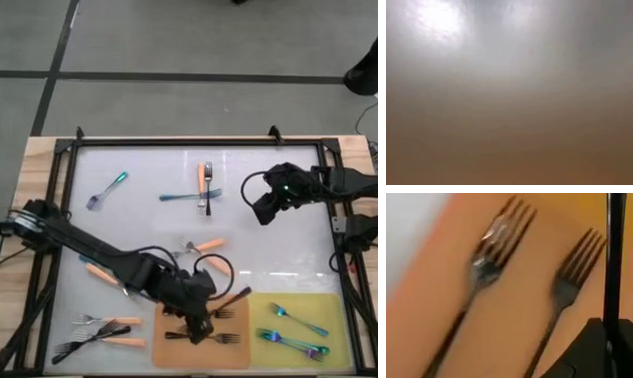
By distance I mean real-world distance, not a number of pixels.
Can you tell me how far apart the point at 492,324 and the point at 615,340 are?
0.516 ft

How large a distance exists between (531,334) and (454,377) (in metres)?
0.061

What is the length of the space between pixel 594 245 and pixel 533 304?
0.074 metres

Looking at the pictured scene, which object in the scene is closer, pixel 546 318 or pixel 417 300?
pixel 417 300

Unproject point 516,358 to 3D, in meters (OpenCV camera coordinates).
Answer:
(0.006, 0.054, 0.243)

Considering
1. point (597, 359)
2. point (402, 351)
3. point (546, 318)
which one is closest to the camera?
point (597, 359)

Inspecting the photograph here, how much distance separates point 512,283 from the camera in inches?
9.61

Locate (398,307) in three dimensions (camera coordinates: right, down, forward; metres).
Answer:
(-0.068, 0.014, 0.223)

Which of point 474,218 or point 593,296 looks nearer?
point 474,218

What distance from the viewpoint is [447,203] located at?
0.234 m

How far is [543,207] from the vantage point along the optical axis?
0.254 m

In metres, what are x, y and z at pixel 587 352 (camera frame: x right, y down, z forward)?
(0.019, 0.016, 0.076)

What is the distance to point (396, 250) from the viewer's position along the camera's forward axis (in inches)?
8.82

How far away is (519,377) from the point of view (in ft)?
0.798

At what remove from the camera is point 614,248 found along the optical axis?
3.57 inches

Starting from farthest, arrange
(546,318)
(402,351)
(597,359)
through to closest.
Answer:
1. (546,318)
2. (402,351)
3. (597,359)

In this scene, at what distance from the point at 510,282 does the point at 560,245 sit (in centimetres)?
5.2

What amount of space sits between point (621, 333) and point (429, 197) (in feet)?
0.596

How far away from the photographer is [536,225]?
251 mm

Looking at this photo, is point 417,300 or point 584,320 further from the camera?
point 584,320

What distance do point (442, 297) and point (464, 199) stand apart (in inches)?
2.79

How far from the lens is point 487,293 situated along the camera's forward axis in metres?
0.239

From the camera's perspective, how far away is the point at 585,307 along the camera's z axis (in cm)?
26.1
